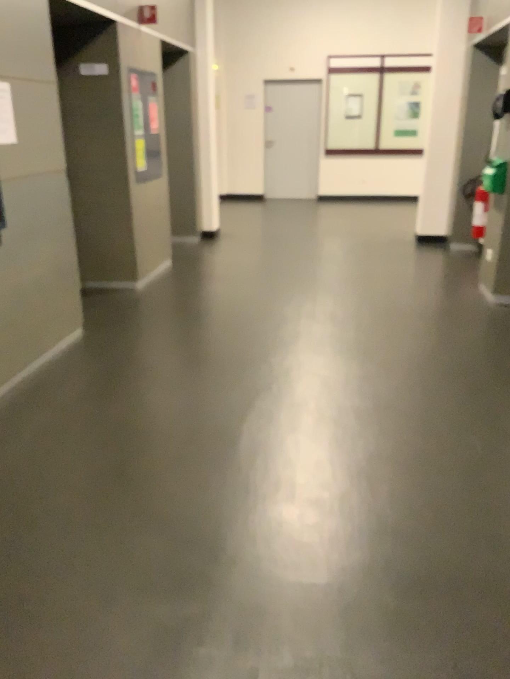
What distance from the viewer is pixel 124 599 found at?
5.76 ft

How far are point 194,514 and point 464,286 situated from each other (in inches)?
144

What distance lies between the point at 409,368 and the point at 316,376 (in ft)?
1.87

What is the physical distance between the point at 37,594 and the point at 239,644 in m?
0.66

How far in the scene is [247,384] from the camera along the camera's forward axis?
320 cm

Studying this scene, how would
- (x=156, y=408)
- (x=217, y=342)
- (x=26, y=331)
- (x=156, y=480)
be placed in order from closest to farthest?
(x=156, y=480)
(x=156, y=408)
(x=26, y=331)
(x=217, y=342)

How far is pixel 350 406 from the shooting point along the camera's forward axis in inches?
116

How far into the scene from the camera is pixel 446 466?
2.44 m

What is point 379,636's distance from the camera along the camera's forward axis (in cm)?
163

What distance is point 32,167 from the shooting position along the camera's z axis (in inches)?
122

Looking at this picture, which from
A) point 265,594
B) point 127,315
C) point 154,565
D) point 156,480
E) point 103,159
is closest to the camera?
point 265,594

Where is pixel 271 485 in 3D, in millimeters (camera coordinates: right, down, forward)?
(69, 623, 2318)

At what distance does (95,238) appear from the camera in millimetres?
4836

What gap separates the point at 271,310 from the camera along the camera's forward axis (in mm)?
4410

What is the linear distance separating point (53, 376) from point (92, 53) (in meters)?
2.61

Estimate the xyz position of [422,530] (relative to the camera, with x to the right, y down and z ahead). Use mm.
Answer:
(607, 716, 2059)

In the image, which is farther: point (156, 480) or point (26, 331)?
point (26, 331)

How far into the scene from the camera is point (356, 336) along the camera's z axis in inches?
152

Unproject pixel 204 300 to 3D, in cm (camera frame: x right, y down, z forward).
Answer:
(-41, -27, 469)

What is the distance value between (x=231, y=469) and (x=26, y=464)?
34.6 inches

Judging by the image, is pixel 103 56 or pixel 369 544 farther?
pixel 103 56

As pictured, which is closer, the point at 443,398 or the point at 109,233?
the point at 443,398

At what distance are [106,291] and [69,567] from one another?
325 cm
